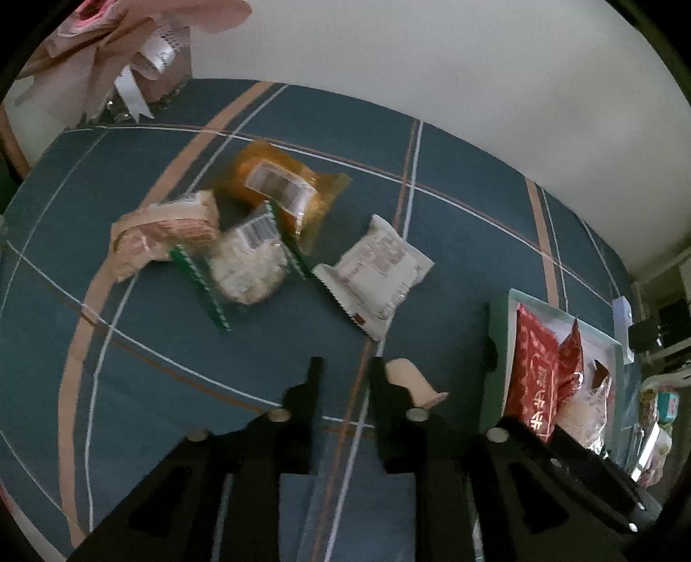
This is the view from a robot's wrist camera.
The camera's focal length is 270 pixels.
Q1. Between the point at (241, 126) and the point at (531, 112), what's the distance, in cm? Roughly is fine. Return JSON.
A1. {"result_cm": 39}

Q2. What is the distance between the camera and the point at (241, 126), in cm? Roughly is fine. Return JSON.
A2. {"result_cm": 24}

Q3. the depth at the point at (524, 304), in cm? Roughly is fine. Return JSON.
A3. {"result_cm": 21}

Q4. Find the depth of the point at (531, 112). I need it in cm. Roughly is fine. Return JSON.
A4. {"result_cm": 24}

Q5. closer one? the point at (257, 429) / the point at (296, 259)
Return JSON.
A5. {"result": "point at (257, 429)"}

